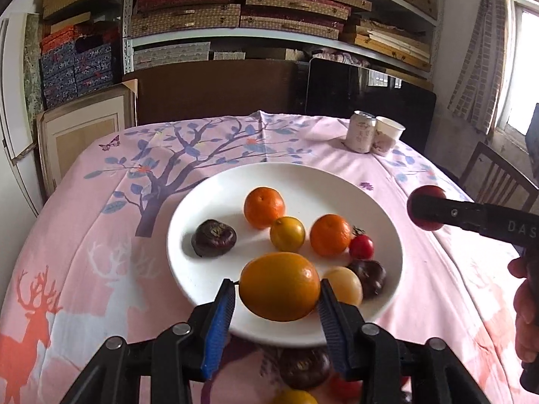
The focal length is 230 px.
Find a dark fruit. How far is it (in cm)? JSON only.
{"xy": [214, 237], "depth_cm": 23.1}
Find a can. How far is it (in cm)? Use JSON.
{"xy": [361, 130], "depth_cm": 46.4}
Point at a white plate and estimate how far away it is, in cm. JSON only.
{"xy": [312, 193], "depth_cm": 32.6}
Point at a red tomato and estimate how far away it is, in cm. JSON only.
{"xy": [434, 191], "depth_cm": 15.2}
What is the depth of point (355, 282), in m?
0.188
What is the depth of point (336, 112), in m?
1.120
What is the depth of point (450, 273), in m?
0.252
